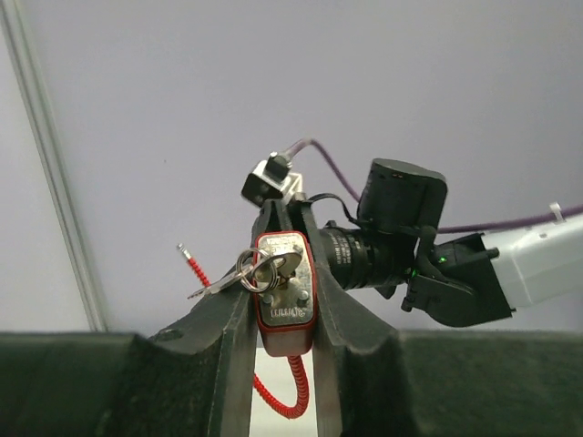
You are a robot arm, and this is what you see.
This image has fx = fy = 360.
- distance camera to the surface at (507, 259): 27.9 cm
- the surface at (62, 340) distance to camera: 3.4 cm
- which farther the surface at (565, 68) or the surface at (555, 309): The surface at (555, 309)
- the surface at (296, 117) range from camera: 61.5 cm
